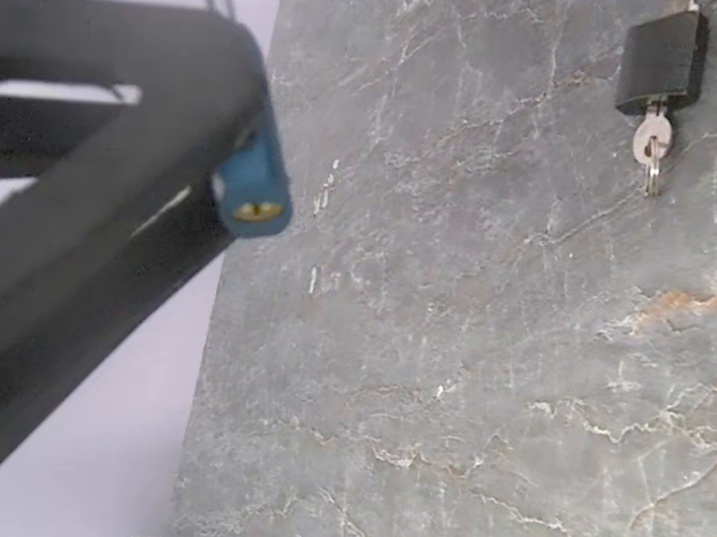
The camera depth at the spot at x=86, y=345 is 135 millimeters.
Measured in 3D, the distance from the spot at x=86, y=345 to the blue padlock located at x=255, y=187 is 38 millimeters.
Between the black padlock located at x=663, y=67 and the spot at x=687, y=72, the distance is 11 millimeters.
For the blue padlock located at x=255, y=187 versus the black padlock located at x=663, y=67, the deeper object is the black padlock.
The camera is separated from the spot at x=674, y=6 by 260 millimeters.
From where the picture was taken, the spot at x=401, y=91 is about 430 millimeters away.
